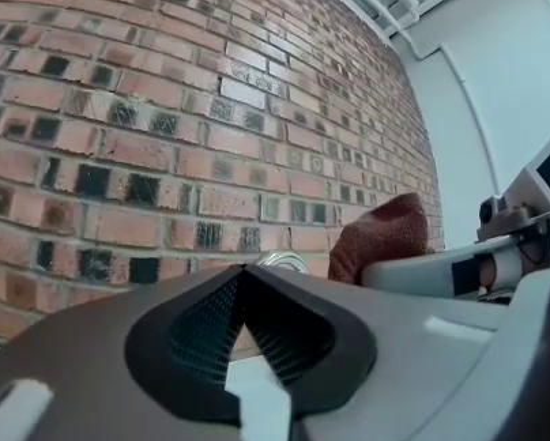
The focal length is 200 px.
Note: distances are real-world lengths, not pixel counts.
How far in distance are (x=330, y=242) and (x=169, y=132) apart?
438mm

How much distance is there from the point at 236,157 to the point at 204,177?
0.077 meters

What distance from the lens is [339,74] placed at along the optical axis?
62.6 centimetres

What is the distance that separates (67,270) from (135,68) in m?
0.357

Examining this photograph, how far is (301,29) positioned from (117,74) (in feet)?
2.103

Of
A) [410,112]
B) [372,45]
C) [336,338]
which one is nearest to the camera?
[336,338]

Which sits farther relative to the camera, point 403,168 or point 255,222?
point 403,168

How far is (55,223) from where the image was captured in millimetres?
196

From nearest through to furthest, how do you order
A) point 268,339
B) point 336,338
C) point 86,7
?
point 336,338 < point 268,339 < point 86,7

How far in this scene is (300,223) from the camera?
46.4 centimetres

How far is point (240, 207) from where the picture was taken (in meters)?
0.377

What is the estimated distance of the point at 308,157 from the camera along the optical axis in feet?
1.602

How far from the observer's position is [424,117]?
1.327 meters

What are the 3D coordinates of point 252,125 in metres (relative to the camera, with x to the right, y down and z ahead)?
(-0.043, -0.196, 0.394)

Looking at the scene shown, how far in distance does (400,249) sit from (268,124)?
373mm

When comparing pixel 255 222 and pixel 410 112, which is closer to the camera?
pixel 255 222

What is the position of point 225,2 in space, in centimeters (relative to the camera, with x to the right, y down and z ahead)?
(-11.2, -59.1, 34.9)

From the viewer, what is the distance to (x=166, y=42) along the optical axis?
0.893 feet

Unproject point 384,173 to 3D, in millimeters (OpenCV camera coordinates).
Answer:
(416, -159, 734)

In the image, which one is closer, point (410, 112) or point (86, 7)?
point (86, 7)

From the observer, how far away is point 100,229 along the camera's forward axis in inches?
9.33

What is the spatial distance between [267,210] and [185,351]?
1.151 ft

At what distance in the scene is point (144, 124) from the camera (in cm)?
26.7
